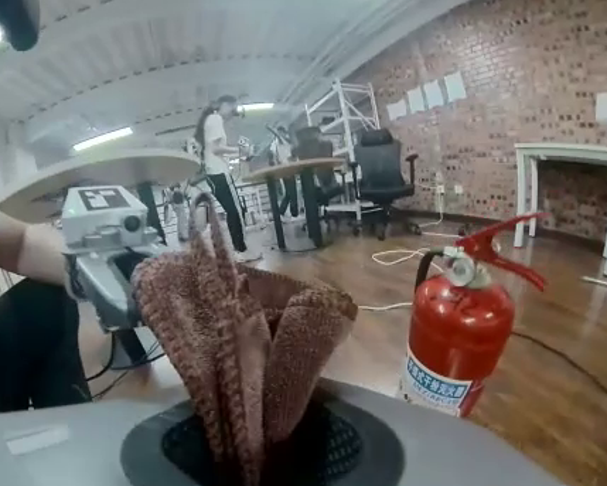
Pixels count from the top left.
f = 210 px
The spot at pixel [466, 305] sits 19.9 cm from the camera.
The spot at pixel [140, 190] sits 79.0 cm from the camera.
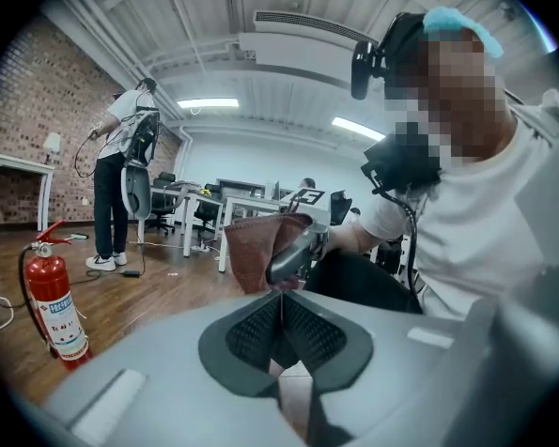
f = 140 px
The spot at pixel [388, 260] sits 170.5 cm from the camera.
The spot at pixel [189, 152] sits 283.0 cm from the camera.
